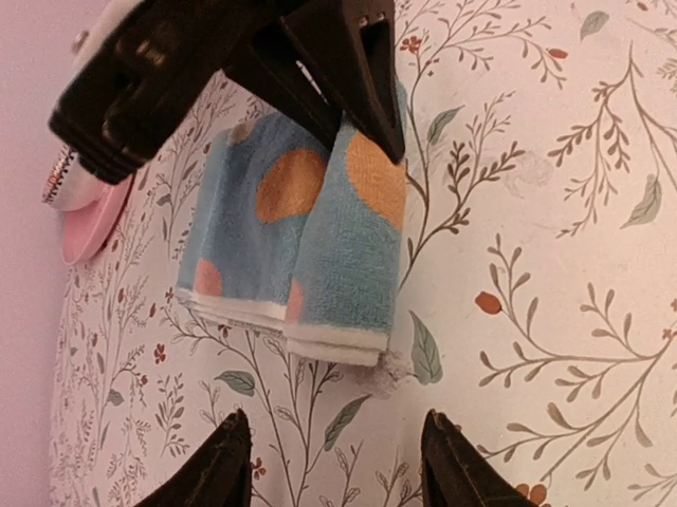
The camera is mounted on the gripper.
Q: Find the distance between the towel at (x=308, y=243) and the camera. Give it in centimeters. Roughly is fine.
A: 14 centimeters.
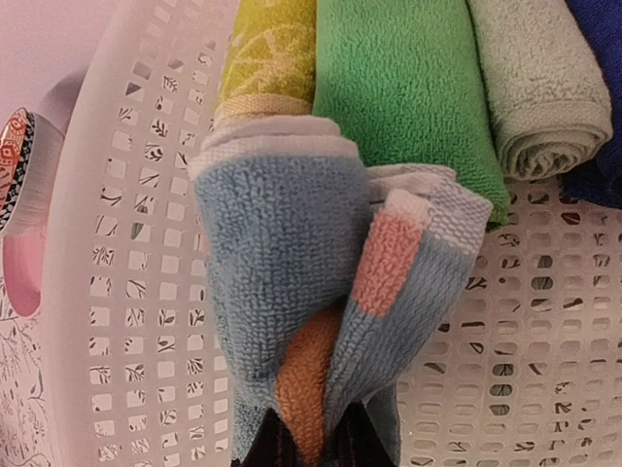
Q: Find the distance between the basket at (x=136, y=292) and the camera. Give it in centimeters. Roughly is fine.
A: 11 centimeters.
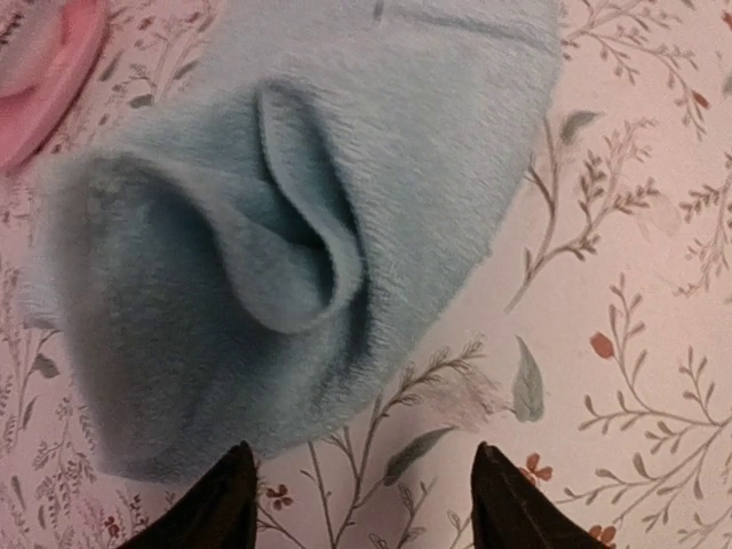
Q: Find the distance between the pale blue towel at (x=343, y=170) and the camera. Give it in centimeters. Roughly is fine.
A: 11 centimeters.
